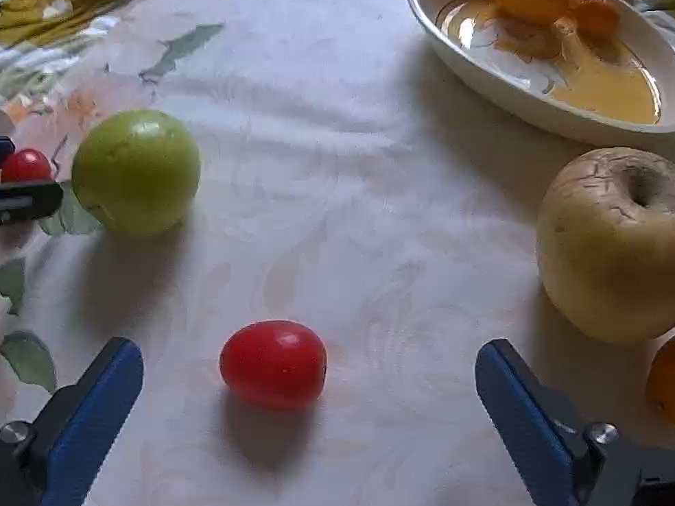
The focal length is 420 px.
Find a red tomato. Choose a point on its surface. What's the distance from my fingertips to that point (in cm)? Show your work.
Where the fingertips would meet: pixel (310, 344), depth ~ 12.9 cm
Red tomato: pixel (273, 360), depth ~ 12.2 cm
Ahead = object depth - fingertip depth = 12.2 - 12.9 = -0.7 cm
Right of the fingertips ~ -1.1 cm
Down from the fingertips ~ 0.3 cm
Straight-line distance = sqrt(ahead**2 + right**2 + down**2) = sqrt((-0.7)**2 + (-1.1)**2 + 0.3**2) = 1.3 cm
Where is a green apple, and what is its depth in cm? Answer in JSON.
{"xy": [136, 166], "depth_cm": 14.6}
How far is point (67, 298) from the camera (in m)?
0.165
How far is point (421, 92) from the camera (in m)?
0.215
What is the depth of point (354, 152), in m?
0.195
